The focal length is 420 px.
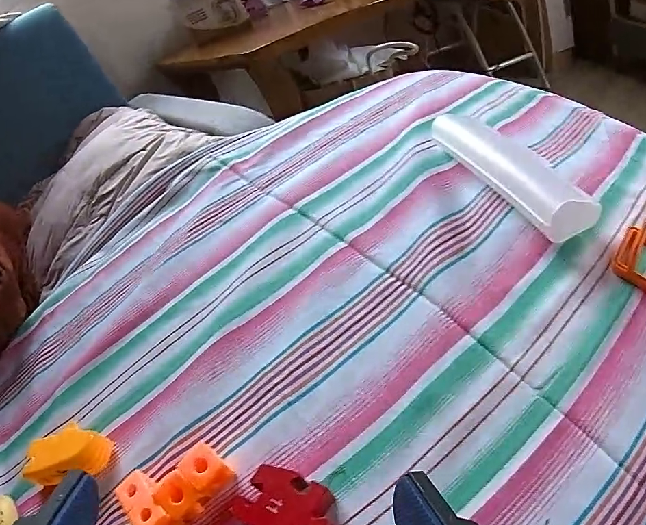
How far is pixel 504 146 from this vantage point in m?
0.290

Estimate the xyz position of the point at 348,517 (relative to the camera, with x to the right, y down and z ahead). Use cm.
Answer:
(1.6, 11.4, 16.7)

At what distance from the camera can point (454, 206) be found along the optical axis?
0.986 ft

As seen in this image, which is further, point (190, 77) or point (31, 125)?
point (190, 77)

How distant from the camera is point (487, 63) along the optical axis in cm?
142.5

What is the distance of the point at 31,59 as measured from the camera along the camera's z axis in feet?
2.168

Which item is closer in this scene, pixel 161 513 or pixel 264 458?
pixel 161 513

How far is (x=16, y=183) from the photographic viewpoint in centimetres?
70.2

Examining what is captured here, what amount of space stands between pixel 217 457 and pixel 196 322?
12.0cm

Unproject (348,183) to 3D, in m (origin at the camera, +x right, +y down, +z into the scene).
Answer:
(0.023, -0.067, 0.353)

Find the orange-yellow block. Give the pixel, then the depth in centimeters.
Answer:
(68, 458), 19.9 centimeters

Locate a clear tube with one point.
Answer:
[514, 183]

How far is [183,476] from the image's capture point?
0.592 feet

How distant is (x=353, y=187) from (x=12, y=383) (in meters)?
0.348

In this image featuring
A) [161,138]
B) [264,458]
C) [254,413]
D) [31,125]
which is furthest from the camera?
[31,125]

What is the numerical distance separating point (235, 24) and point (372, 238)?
34.86 inches

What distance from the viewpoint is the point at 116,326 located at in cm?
30.0

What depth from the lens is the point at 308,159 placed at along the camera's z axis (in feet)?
1.310

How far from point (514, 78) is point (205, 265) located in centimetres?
169.3
